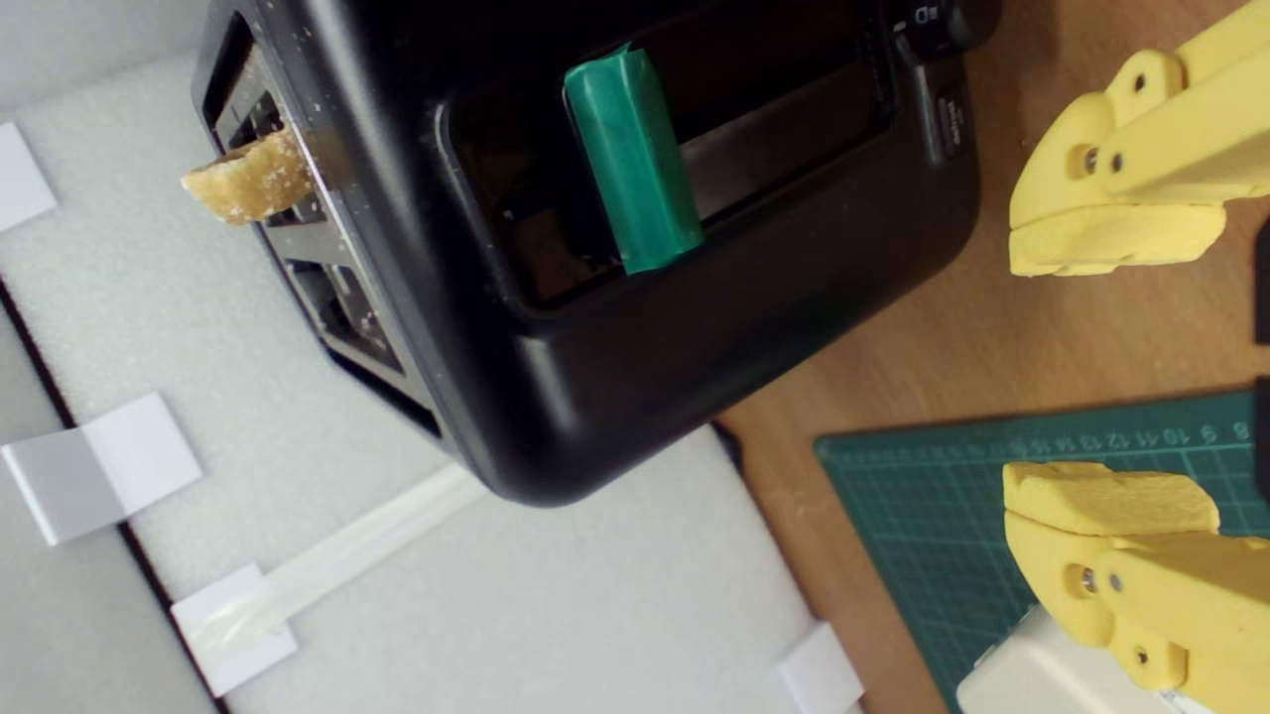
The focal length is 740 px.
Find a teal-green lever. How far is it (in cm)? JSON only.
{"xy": [635, 158], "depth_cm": 21.0}
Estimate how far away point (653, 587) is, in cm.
65.1
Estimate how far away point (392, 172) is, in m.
0.211
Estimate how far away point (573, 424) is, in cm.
24.7
